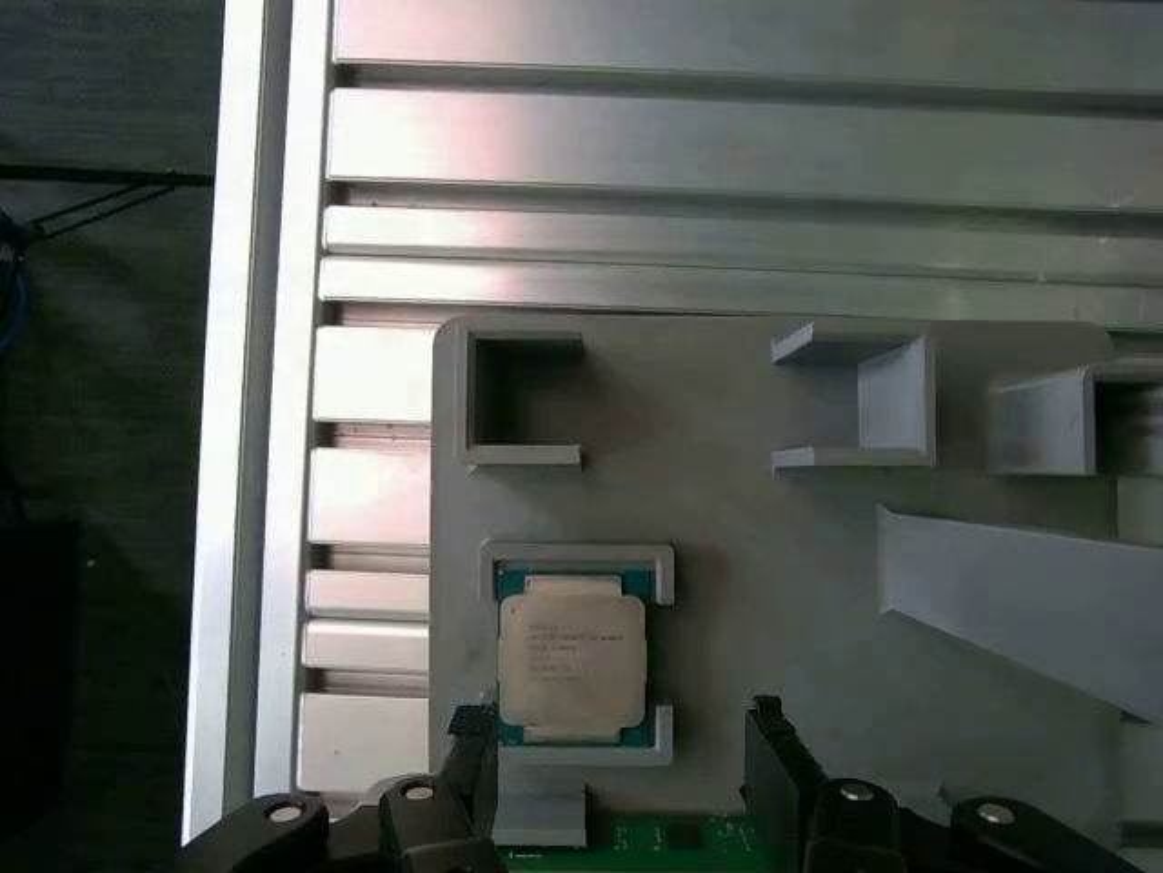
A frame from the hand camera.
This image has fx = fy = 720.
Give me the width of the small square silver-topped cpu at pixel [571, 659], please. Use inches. 1.7 inches
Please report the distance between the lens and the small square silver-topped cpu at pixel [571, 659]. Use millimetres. 210 millimetres
